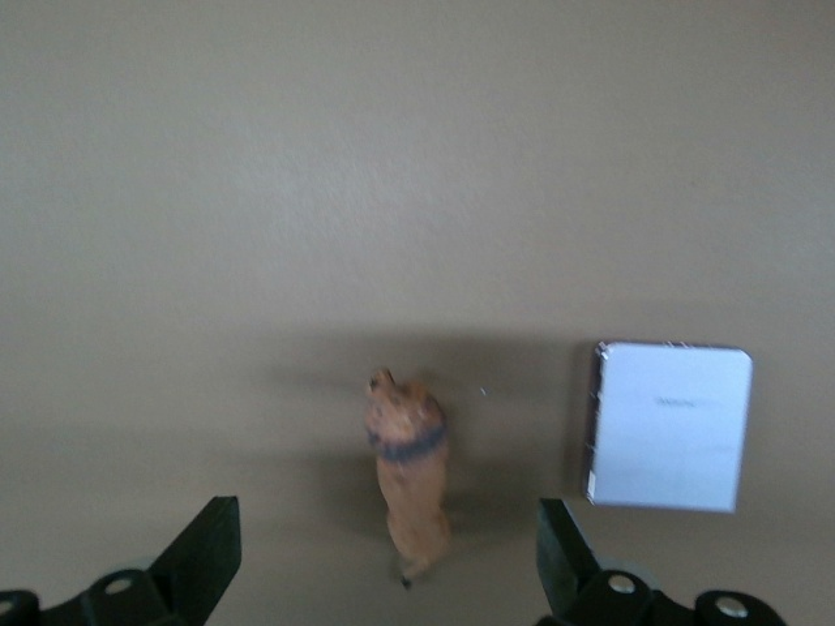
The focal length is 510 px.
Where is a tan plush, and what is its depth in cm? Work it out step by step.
Position in the image: (405, 417)
Endpoints: (378, 482), (445, 467)
Size in pixels = √((445 - 378)² + (482 - 467)²) = 69 px
True size ≈ 3.0 cm
Distance = focal length · true size / size in pixels = 510 · 3.0 / 69 = 22.2 cm
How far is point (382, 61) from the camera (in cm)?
24.6
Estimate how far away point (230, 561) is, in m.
0.143
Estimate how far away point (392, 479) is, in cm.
21.8
